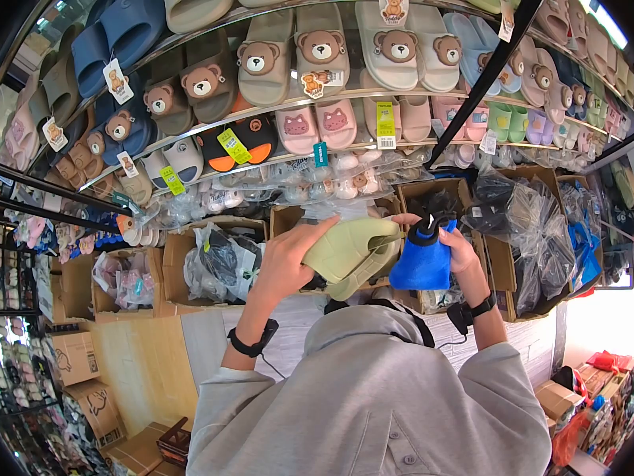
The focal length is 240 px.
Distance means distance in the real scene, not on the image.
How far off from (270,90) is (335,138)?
0.286 m

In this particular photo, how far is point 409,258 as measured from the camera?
1.095 feet

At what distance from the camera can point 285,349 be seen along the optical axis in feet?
4.861

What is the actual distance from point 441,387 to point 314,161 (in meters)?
0.694

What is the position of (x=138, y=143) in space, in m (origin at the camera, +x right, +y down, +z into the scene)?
(-0.466, -0.252, 0.474)

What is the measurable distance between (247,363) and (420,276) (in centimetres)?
35.2

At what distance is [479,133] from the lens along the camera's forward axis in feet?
2.120

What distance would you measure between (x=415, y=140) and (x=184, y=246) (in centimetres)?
128.1

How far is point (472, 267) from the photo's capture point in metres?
0.387

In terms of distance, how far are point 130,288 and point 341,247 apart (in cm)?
128.7

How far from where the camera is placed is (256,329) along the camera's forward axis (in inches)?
15.34

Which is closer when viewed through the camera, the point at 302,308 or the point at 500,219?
the point at 500,219

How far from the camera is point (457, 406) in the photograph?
0.214 meters

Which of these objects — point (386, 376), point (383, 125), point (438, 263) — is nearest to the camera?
point (386, 376)

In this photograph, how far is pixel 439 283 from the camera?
38.5 cm

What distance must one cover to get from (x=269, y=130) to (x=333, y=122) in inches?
7.84

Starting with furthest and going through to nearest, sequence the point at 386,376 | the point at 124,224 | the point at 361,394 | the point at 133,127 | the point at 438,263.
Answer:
1. the point at 124,224
2. the point at 133,127
3. the point at 438,263
4. the point at 386,376
5. the point at 361,394

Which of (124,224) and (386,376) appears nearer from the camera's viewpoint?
(386,376)

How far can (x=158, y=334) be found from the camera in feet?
5.397

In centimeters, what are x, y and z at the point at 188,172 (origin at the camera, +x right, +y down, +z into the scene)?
(-43.4, -22.3, 72.1)

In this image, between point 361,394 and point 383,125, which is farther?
point 383,125

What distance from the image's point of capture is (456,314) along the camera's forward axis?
39.8 cm

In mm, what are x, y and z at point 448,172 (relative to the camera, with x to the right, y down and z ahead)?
(607, -308, 982)
